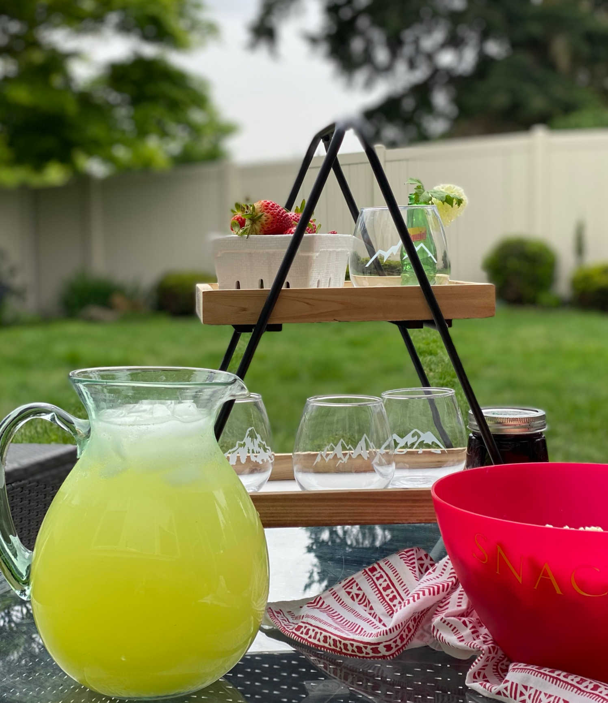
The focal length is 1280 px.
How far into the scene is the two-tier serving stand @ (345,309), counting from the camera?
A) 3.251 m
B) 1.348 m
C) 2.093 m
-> B
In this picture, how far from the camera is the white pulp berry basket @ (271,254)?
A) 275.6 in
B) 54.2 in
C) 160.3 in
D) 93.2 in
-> B
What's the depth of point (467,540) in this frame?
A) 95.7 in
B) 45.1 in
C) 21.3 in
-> B
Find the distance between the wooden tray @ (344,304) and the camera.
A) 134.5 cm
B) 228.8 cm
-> A
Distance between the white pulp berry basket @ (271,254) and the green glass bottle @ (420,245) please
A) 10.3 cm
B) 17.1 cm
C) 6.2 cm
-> B
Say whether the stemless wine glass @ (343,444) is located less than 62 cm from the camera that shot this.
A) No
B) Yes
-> A
